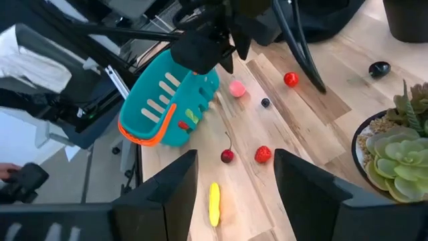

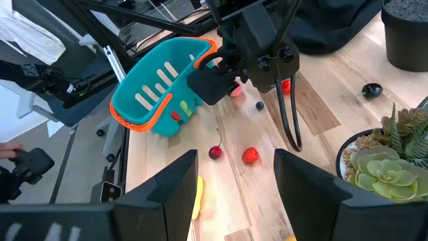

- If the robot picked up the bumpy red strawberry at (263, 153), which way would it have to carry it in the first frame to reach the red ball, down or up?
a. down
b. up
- b
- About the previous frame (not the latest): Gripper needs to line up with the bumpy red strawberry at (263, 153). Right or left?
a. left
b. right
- b
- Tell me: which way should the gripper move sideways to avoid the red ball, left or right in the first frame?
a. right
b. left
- b
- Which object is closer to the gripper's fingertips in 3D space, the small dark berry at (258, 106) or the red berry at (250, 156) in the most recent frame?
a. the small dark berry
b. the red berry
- b
